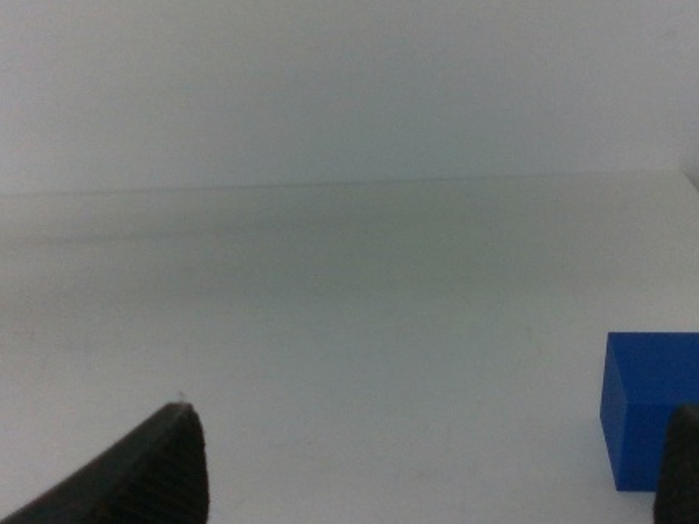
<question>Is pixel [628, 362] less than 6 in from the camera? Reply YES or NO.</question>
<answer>NO</answer>
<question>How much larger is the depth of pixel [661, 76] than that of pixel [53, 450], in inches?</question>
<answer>Around 8.7 in</answer>
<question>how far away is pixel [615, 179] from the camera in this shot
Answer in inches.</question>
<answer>Around 24.8 in</answer>
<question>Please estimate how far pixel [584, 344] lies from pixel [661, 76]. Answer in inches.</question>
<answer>Around 11.3 in</answer>
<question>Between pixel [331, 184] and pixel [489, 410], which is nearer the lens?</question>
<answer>Pixel [489, 410]</answer>
